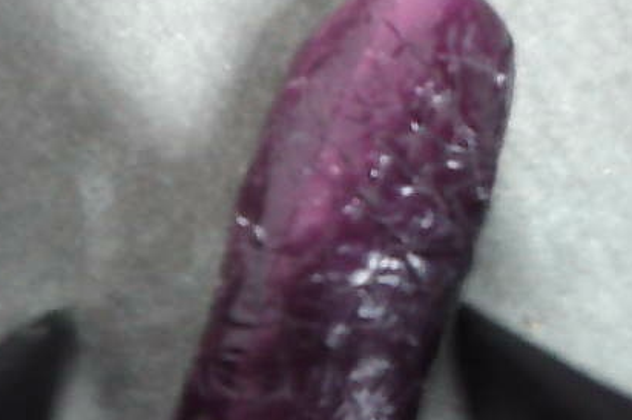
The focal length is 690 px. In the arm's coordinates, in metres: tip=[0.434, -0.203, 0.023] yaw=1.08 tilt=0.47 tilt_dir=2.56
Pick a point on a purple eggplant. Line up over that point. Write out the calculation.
Purple eggplant: at (364, 198)
Where the gripper would land: (258, 328)
Gap right in the image ≈ 0.016 m
Gap up in the image ≈ 0.022 m
Image right, in the arm's axes = (cos(yaw), sin(yaw)) = (cos(1.08), sin(1.08)) = (0.471, 0.882)
Image up, in the arm's axes = (-sin(yaw), cos(yaw)) = (-0.882, 0.471)
Move = gap right · image right + gap up · image up = 0.016 · (0.471, 0.882) + 0.022 · (-0.882, 0.471) = (-0.012, 0.024) m
Target = tip + move = (0.434, -0.203) + (-0.012, 0.024) = (0.422, -0.179) m
Length of the move = √((-0.012)² + 0.024²) = 0.027 m
Already lined up (within 0.02 m)? 0.027 ≥ 0.02, so no
